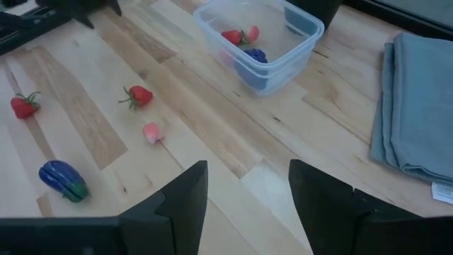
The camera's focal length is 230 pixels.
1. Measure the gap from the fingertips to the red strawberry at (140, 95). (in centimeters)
29.6
